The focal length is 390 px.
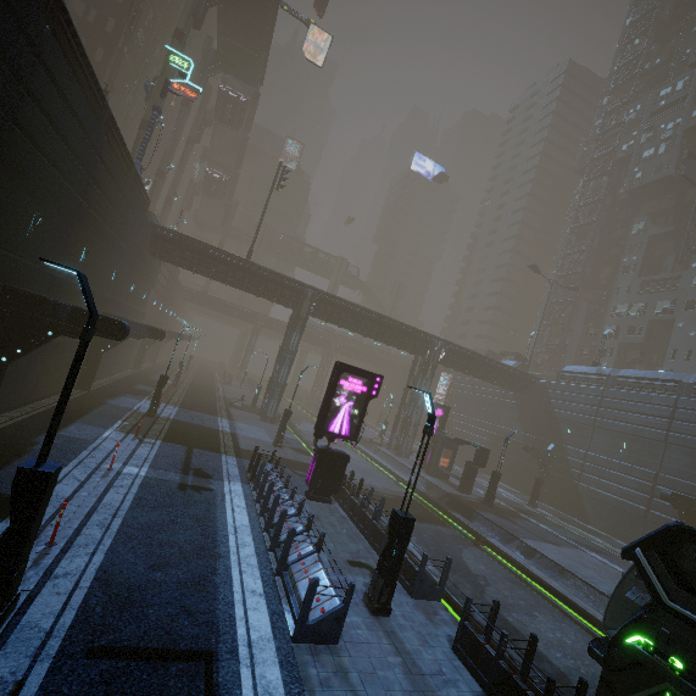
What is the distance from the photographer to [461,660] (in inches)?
335

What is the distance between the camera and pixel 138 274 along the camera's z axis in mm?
30358

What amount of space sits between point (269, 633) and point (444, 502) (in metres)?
21.3

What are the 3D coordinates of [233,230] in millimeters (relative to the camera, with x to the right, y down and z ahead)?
(-22103, -22531, 77547)

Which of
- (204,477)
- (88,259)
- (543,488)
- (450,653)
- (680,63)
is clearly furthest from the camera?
(680,63)

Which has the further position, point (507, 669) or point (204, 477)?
point (204, 477)

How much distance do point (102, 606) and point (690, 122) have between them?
70.1 metres

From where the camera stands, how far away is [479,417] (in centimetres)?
4866

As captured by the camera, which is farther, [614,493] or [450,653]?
[614,493]

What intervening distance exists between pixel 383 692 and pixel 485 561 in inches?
553

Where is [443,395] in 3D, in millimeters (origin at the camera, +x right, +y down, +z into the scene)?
(14277, 7206, 57546)

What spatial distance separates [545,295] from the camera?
6456 centimetres

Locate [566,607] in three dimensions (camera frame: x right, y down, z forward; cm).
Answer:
(908, 1080, 1547)

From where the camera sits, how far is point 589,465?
1313 inches

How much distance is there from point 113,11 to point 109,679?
5075 cm

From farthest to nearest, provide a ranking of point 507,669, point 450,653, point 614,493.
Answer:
point 614,493, point 450,653, point 507,669

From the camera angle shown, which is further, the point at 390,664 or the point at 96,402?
the point at 96,402

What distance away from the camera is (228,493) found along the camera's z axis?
1456 cm

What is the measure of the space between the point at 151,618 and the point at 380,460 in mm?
28557

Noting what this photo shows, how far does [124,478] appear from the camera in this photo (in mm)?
13086

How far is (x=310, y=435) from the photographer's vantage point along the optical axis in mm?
40530

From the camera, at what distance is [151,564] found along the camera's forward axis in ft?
28.8

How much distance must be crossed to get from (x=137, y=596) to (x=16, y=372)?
13.1 meters
